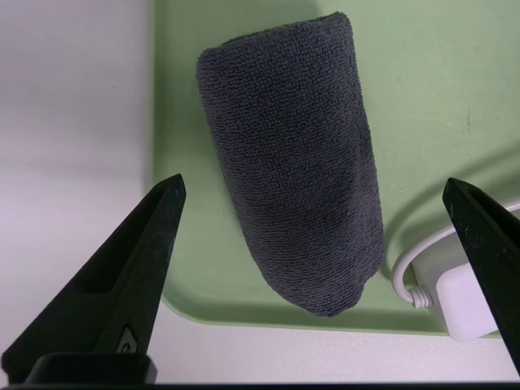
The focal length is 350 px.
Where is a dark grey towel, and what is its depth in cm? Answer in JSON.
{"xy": [278, 77], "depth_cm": 11.9}
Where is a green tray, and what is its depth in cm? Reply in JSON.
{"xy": [496, 77], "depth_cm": 17.6}
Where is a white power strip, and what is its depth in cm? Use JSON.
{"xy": [444, 272], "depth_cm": 17.4}
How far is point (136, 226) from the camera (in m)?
0.093
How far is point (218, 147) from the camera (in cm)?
13.7
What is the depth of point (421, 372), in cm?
23.2
